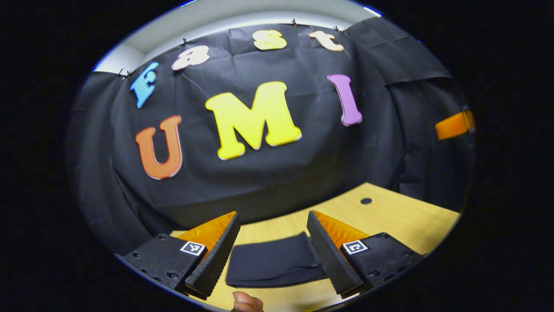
Find the distance between point (265, 57) and the camera. Give it in inches.
15.8 inches.
Along the viewing direction, how far away is point (262, 206) in inches?
18.0 inches.
what depth is point (258, 201) at
Give it in inches.
17.7 inches.
